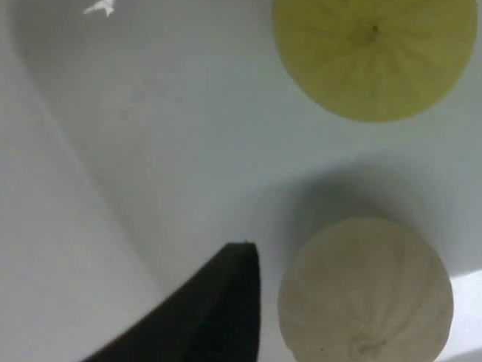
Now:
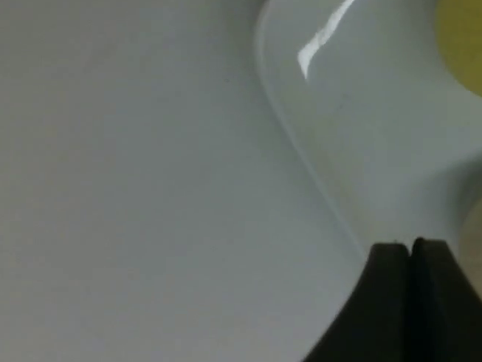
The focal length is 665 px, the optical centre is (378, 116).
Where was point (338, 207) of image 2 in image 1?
[131, 224]
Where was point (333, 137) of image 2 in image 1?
[129, 133]
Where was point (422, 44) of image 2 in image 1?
[260, 23]
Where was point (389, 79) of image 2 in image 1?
[211, 64]
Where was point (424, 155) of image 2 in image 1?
[251, 167]
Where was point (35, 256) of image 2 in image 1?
out of view
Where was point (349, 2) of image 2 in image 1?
out of view
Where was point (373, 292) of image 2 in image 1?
on the gripper
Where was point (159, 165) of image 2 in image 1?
out of view
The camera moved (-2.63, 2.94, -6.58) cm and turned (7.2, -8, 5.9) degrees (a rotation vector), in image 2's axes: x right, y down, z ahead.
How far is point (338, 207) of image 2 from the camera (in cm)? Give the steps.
Same point in image 1: (131, 224)
Lens distortion: small
With the camera's turn undone = (131, 224) rotated by (-7.2, 8, -5.9) degrees = (243, 326)
Disparity in y = 326 - 207 = 119 px
Pixels from centre = 326 - 116 = 210 px
Depth = (focal length × move down - pixels from centre × move ahead) / disparity = (665 × 2.94 - 210 × (-6.58)) / 119 = (1955.1 - (-1381.8)) / 119 = 3336.9 / 119 = 28.0 cm
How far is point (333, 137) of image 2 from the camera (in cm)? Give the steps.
Same point in image 1: (129, 133)
Lens distortion: small
With the camera's turn undone = (129, 133) rotated by (-7.2, 8, -5.9) degrees = (235, 235)
Disparity in x = 235 - 333 = -98 px
Pixels from centre = 235 - 378 = -143 px
Depth = (focal length × move right - pixels from centre × move ahead) / disparity = (665 × (-2.63) - (-143) × (-6.58)) / (-98) = (-1748.95 - 940.94) / (-98) = -2689.89 / (-98) = 27.4 cm
